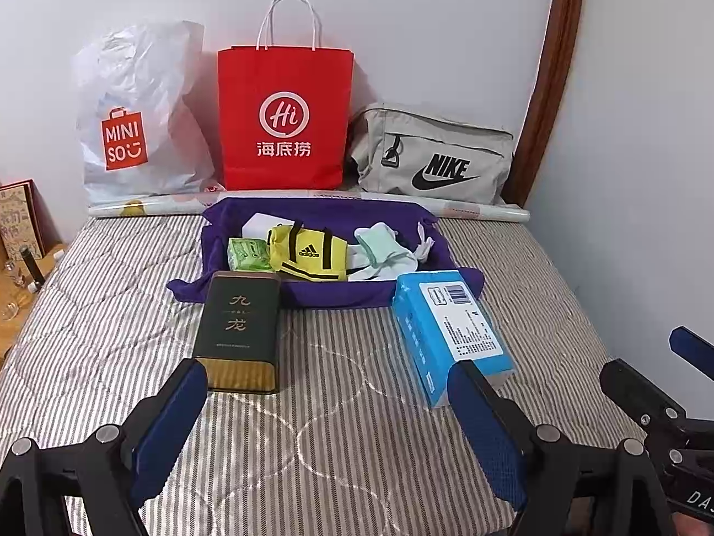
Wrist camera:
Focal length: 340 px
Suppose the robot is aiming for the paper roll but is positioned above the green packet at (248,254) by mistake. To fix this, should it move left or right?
Right.
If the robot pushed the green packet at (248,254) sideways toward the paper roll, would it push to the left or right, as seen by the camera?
Right.
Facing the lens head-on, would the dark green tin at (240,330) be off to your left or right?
Right.
